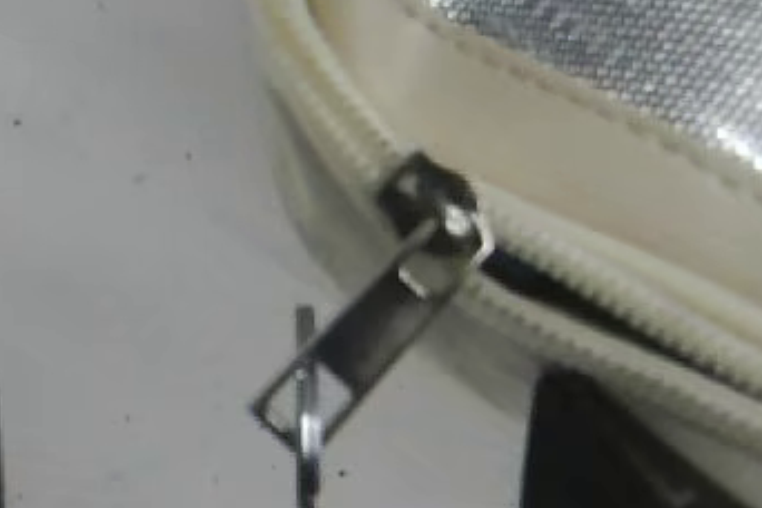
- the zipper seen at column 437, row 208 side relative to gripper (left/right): right
